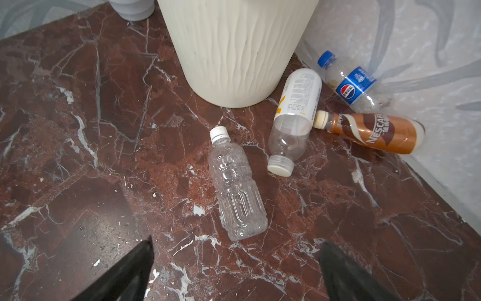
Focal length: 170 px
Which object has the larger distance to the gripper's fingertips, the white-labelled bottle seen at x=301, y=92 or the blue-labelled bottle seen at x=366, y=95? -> blue-labelled bottle
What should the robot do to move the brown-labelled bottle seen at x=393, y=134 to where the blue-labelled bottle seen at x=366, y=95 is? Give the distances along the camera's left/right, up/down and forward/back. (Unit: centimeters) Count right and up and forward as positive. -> [-1.5, 7.2, 3.8]
